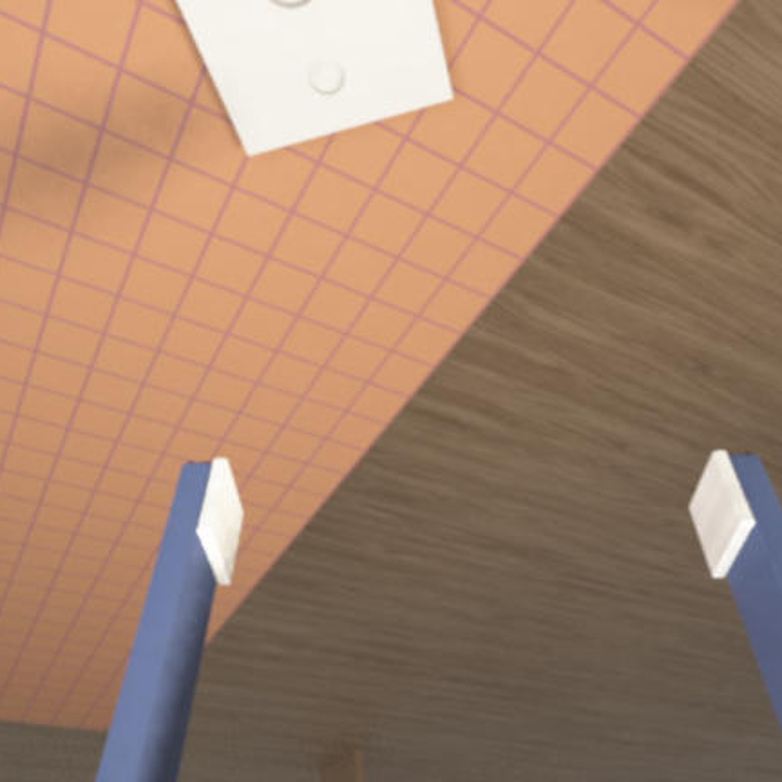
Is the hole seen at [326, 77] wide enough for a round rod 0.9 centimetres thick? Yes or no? Yes.
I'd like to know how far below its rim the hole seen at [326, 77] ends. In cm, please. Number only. 0.4
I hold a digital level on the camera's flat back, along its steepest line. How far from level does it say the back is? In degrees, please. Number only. 47
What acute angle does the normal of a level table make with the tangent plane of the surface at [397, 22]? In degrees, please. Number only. 90
